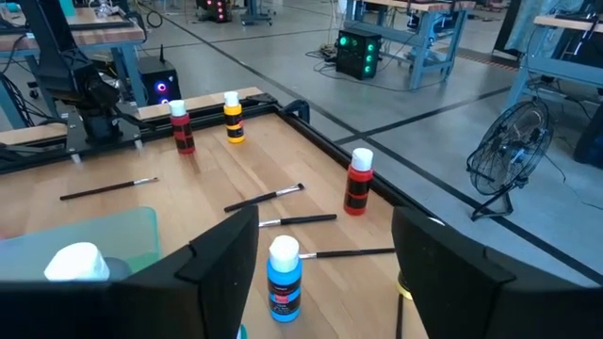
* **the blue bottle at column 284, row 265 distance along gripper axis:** 128 millimeters
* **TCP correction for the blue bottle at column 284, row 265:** Left: 25 millimeters / down: 122 millimeters
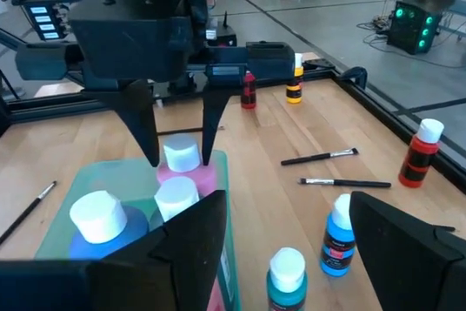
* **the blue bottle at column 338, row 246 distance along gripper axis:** 129 millimeters
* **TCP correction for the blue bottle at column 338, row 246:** Right: 61 millimeters / down: 125 millimeters
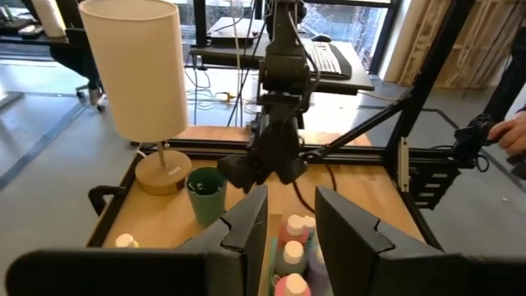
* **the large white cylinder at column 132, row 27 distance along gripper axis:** 353 millimeters
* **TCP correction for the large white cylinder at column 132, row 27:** Left: 218 millimeters / up: 95 millimeters
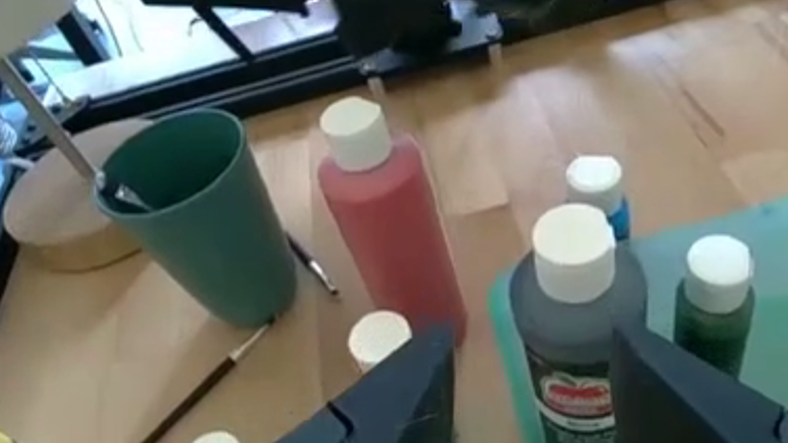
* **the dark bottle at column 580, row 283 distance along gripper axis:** 108 millimeters
